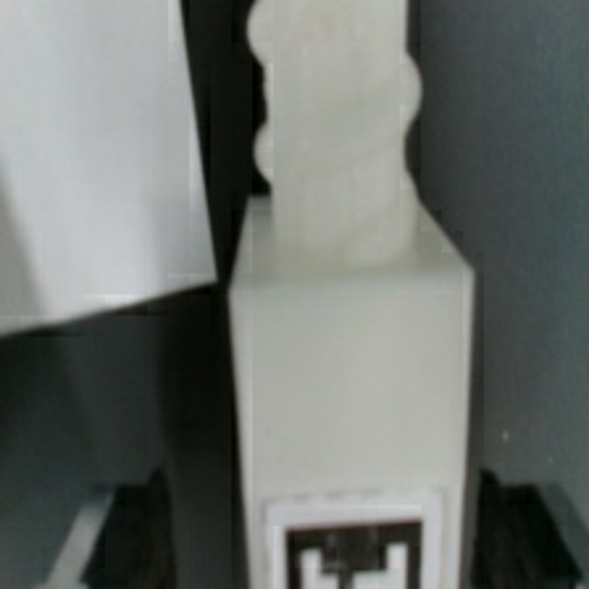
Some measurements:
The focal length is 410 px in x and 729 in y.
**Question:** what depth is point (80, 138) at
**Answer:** roughly 78 millimetres

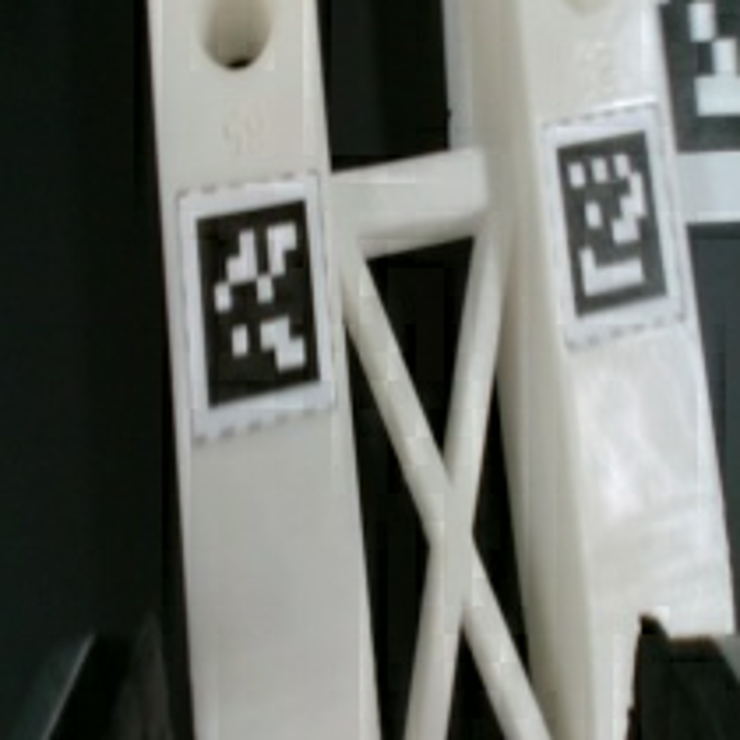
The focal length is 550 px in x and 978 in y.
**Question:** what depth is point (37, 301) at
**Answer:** roughly 123 millimetres

